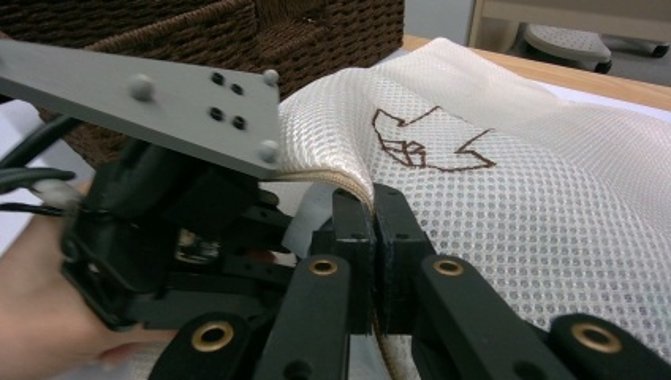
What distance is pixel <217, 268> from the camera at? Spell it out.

One hundred eighteen millimetres.

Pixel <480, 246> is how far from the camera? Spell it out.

One hundred forty-two millimetres.

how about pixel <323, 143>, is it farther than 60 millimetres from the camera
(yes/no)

Yes.

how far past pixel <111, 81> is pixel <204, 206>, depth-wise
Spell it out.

Twenty-two millimetres.

